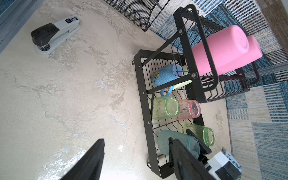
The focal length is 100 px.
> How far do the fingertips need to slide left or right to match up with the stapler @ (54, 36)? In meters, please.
0.239 left
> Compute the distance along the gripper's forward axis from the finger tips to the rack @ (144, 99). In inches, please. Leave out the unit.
9.7
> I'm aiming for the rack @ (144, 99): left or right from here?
right
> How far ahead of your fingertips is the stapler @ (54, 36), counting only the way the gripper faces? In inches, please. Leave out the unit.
10.0
